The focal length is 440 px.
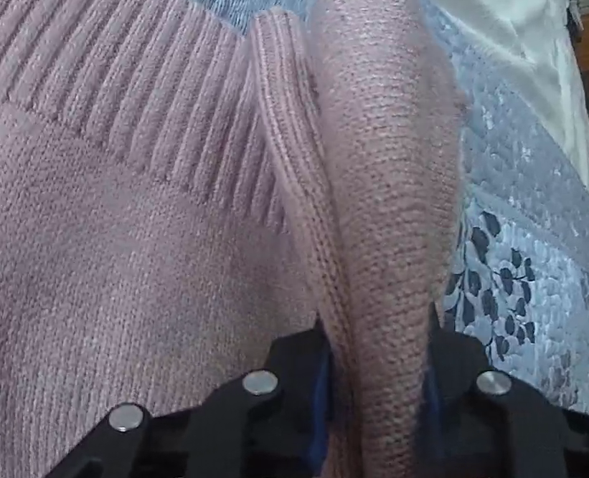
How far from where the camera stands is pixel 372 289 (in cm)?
9.6

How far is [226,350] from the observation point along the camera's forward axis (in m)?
0.16

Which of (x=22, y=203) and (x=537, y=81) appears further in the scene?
(x=537, y=81)

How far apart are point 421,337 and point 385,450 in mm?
27

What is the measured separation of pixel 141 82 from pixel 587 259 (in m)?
0.63

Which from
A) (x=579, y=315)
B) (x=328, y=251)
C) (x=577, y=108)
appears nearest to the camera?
(x=328, y=251)

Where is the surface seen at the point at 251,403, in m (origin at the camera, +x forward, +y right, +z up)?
(0.076, -0.009, -0.030)

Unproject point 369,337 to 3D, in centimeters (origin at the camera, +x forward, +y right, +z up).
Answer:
(9.4, 1.6, -2.2)

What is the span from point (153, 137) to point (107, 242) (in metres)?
0.04

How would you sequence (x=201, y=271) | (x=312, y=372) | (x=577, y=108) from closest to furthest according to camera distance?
(x=312, y=372), (x=201, y=271), (x=577, y=108)

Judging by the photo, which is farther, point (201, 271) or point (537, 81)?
point (537, 81)

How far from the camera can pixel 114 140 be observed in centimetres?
13.4

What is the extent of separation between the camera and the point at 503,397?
7.0 centimetres

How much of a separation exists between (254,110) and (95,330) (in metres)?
0.10

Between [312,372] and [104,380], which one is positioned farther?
[104,380]

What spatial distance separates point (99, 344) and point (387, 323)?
9.1 centimetres

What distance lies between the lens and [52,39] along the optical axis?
0.376 feet

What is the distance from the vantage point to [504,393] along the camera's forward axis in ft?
0.23

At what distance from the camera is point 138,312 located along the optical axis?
0.14 m

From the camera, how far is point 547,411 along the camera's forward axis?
6.4 centimetres

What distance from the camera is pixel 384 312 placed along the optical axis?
93mm

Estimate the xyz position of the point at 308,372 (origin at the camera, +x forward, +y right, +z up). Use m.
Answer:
(0.086, 0.002, -0.027)

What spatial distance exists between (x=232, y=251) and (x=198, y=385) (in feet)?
0.17
